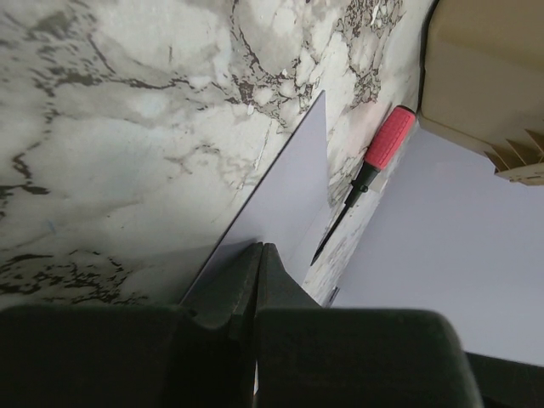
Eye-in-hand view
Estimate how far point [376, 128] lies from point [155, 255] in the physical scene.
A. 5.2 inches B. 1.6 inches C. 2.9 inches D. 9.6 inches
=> D
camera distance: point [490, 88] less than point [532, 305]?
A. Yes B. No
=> A
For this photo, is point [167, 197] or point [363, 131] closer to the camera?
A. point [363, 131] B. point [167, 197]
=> B
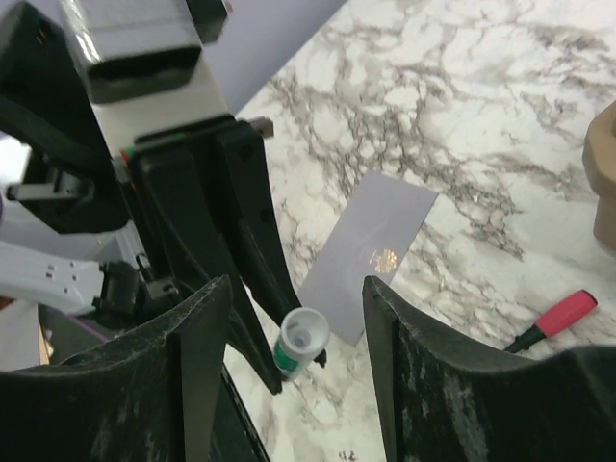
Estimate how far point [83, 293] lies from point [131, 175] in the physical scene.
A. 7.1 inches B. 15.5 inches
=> B
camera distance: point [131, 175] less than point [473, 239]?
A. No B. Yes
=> B
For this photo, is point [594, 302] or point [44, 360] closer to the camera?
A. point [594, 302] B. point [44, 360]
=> A
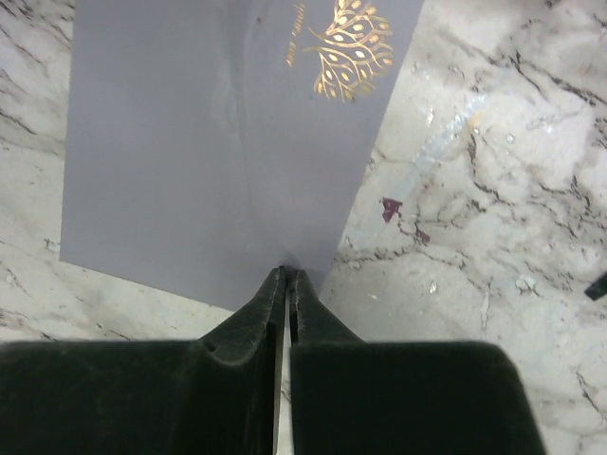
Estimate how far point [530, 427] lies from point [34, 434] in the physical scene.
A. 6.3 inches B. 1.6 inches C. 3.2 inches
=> B
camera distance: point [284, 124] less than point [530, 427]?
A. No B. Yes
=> A
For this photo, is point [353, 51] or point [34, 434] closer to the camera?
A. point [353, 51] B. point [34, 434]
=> B
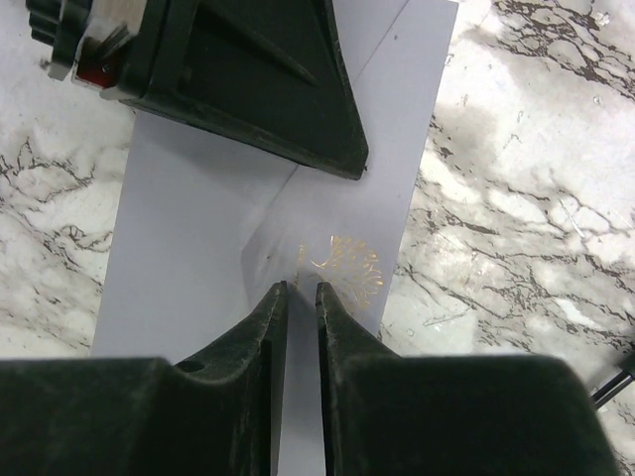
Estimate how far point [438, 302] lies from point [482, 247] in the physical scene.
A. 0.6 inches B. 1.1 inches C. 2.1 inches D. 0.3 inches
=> B
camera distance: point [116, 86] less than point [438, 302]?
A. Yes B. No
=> A
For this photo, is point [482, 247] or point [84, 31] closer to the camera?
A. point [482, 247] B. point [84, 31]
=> B
